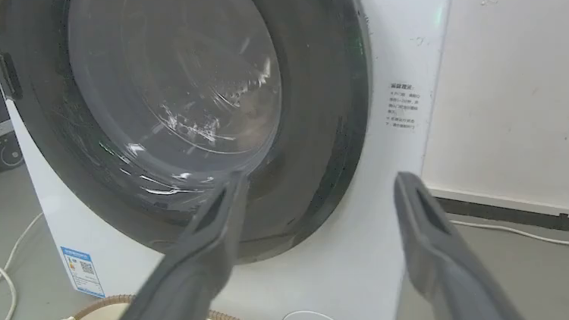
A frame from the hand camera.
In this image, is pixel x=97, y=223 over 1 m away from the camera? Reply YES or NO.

NO

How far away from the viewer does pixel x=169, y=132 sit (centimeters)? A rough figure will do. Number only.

55

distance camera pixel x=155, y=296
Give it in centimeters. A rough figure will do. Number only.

7

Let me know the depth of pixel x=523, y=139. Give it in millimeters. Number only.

841

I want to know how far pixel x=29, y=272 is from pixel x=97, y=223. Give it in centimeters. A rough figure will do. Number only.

37

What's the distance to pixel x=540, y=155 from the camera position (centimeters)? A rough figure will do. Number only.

84

